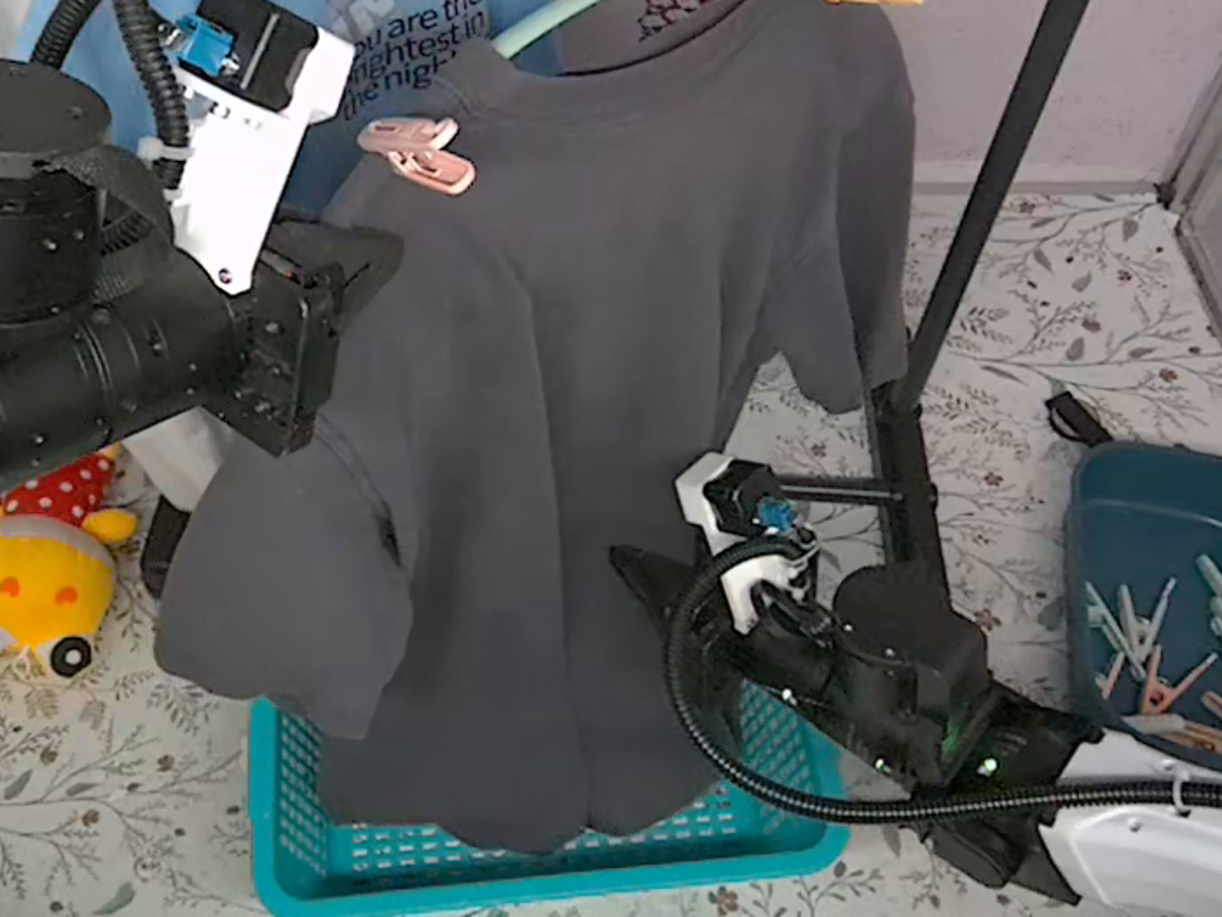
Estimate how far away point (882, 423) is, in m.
1.041
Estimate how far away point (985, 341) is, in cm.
113.5
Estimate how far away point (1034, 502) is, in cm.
102.9
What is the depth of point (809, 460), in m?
1.050
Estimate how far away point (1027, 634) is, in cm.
95.6
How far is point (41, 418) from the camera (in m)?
0.374
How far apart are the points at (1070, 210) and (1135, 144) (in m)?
0.094
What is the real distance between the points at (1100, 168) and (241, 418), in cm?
108.7
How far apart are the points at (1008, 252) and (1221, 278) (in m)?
0.225
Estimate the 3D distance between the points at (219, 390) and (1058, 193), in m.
1.033
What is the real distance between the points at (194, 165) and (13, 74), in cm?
6.7
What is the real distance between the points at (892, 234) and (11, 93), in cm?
54.8
